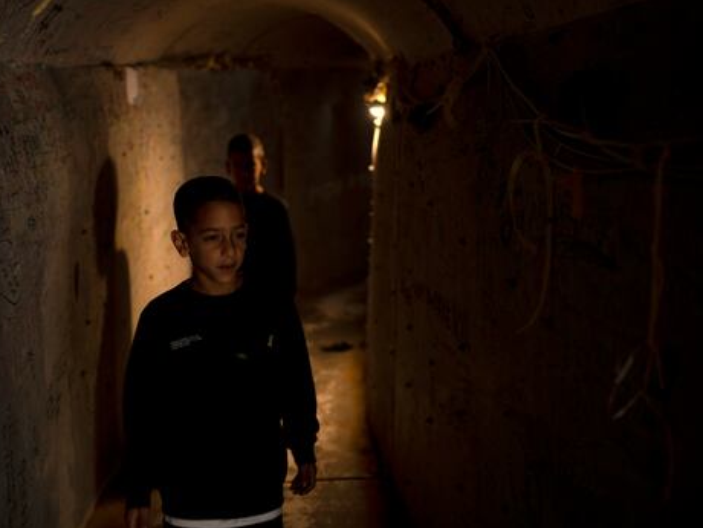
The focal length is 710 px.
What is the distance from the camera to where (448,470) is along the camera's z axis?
3363 mm

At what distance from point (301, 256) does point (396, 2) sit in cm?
644

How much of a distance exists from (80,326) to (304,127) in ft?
19.9

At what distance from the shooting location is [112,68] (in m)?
4.73

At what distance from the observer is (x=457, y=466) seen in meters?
3.22

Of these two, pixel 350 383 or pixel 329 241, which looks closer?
pixel 350 383

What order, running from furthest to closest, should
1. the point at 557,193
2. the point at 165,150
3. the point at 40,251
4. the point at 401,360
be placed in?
the point at 165,150 > the point at 401,360 > the point at 40,251 > the point at 557,193

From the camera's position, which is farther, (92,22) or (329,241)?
(329,241)

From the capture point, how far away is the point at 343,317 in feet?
29.2

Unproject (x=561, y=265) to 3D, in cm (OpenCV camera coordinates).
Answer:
(63, 0, 215)

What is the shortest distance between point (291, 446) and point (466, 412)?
792 mm

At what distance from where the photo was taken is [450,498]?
3.33 m

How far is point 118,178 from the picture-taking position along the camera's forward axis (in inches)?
189

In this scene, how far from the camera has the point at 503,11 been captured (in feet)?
7.88

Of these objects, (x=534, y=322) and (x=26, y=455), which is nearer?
(x=534, y=322)

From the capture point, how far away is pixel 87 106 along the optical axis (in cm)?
423

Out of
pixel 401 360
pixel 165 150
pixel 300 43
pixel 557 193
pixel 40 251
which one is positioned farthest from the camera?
pixel 300 43

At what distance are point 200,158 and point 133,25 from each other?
261 cm

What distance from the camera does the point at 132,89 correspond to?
5242 millimetres

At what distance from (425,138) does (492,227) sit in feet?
3.45

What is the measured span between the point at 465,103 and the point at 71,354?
2449mm

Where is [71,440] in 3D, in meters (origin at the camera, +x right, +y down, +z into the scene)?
(-1.51, 0.95, 3.85)

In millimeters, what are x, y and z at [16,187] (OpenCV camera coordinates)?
(-1440, -328, 3051)
